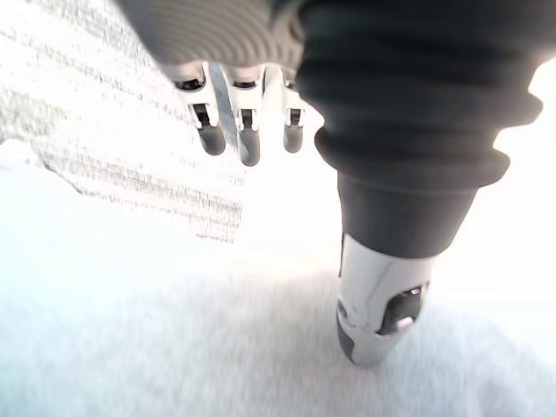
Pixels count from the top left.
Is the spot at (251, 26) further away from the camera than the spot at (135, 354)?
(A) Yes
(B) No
(B)
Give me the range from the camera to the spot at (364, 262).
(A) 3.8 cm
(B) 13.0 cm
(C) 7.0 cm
(C)
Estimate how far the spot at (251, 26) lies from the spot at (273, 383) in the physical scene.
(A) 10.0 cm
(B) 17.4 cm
(A)
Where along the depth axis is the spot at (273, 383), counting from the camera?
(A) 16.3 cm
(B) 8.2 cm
(B)
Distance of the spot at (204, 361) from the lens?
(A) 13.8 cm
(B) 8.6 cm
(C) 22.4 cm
(B)
